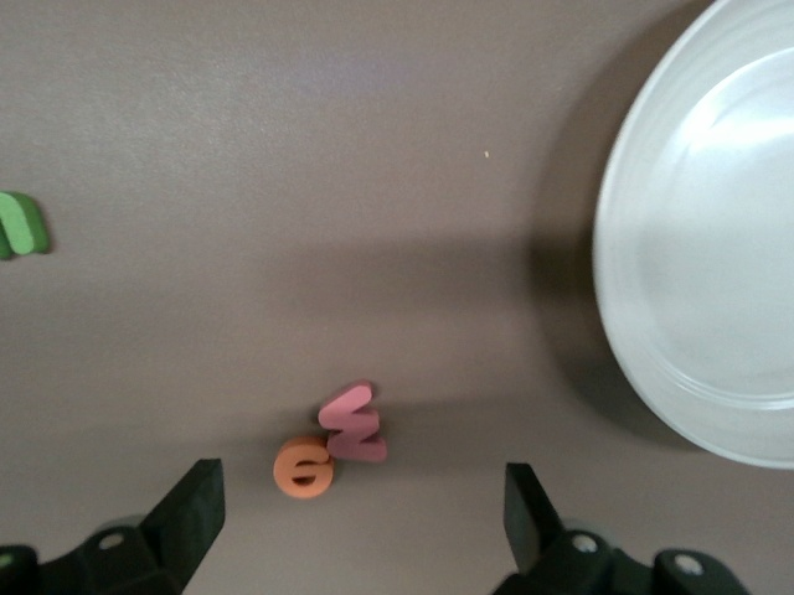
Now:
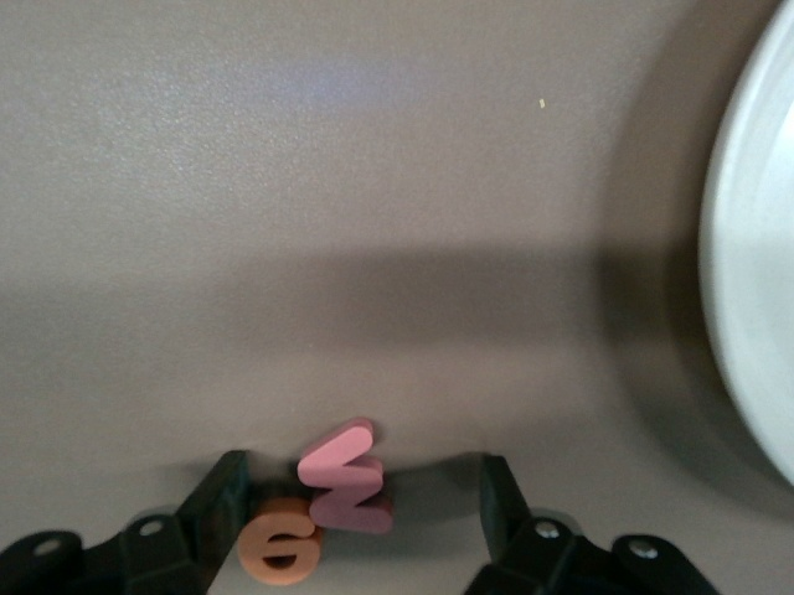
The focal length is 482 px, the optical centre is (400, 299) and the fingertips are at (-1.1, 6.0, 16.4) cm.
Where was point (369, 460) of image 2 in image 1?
[369, 409]
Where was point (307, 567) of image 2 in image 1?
[323, 484]
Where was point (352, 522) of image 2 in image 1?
[357, 454]
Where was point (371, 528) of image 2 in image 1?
[371, 458]
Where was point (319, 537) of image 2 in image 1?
[332, 462]
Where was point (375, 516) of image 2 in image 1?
[374, 449]
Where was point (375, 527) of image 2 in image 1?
[374, 457]
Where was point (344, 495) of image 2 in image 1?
[351, 435]
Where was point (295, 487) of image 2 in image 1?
[315, 430]
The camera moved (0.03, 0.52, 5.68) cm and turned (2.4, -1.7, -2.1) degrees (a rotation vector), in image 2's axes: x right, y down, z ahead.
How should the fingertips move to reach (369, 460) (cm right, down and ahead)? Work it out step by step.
In image 1: (369, 409)
Lens distortion: small
With the camera's turn undone = (369, 409) rotated by (-2.4, 1.7, 2.1) degrees = (379, 429)
Disparity in y = 429 - 460 = -31 px
Pixels from centre = 429 - 299 = 130 px
Depth = (focal length * move down - pixels from centre * move ahead) / disparity = (482 * 0.52 - 130 * 5.68) / (-31) = (250.64 - 738.4) / (-31) = -487.76 / (-31) = 15.7 cm
Right of the camera = (x - centre x) * depth / focal length = (369 - 400) * 15.7 / 482 = -1.0 cm
Down from the camera = (y - centre y) * depth / focal length = (460 - 299) * 15.7 / 482 = 5.2 cm
Offset = (right, down, depth) - fingertips = (-1.0, 5.2, 15.7) - (-1.1, 6.0, 16.4) = (0.1, -0.8, -0.7) cm
If I closed now, would that point be between the fingertips? yes
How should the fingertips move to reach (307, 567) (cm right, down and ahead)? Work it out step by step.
In image 1: (323, 484)
Lens distortion: small
With the camera's turn undone = (323, 484) rotated by (-2.4, 1.7, 2.1) degrees = (329, 504)
Disparity in y = 504 - 567 = -63 px
Pixels from centre = 504 - 299 = 205 px
Depth = (focal length * move down - pixels from centre * move ahead) / disparity = (482 * 0.52 - 205 * 5.68) / (-63) = (250.64 - 1164.4) / (-63) = -913.76 / (-63) = 14.5 cm
Right of the camera = (x - centre x) * depth / focal length = (307 - 400) * 14.5 / 482 = -2.8 cm
Down from the camera = (y - centre y) * depth / focal length = (567 - 299) * 14.5 / 482 = 8.1 cm
Offset = (right, down, depth) - fingertips = (-2.8, 8.1, 14.5) - (-1.1, 6.0, 16.4) = (-1.7, 2.1, -1.9) cm
If I closed now, would that point be between the fingertips? no
